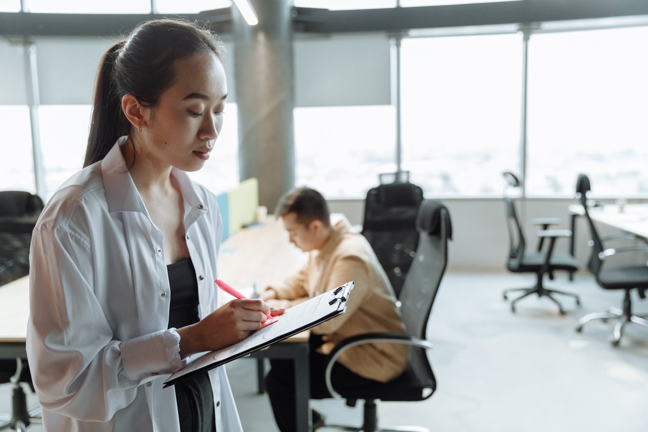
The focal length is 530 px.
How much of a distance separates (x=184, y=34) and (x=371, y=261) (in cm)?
130

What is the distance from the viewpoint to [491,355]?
3.49 metres

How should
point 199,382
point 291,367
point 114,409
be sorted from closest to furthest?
point 114,409 < point 199,382 < point 291,367

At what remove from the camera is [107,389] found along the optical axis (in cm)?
88

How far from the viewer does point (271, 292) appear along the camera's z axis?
7.47 ft

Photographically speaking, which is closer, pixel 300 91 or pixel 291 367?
pixel 291 367

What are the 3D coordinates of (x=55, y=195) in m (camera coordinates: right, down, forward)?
(-0.45, -0.03, 0.88)

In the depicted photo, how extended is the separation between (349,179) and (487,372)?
10.7 feet

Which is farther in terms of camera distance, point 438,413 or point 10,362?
point 438,413

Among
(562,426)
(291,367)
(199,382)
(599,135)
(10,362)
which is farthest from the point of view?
(599,135)

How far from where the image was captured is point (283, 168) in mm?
4992

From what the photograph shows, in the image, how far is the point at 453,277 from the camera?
5.48m

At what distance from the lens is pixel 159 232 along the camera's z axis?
101 cm

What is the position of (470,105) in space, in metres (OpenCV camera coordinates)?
(1.60, -1.20, 5.80)

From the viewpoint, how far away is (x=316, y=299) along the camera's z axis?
105 cm

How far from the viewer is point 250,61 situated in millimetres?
4465

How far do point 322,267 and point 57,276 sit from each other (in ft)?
4.53

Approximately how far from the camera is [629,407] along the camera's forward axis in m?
2.76

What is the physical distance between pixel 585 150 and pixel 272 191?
11.0ft

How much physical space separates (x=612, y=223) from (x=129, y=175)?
405cm

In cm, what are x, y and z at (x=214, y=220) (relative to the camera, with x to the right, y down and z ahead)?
(-26, 1, 124)

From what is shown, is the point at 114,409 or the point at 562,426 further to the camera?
the point at 562,426

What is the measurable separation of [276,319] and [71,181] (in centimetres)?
44
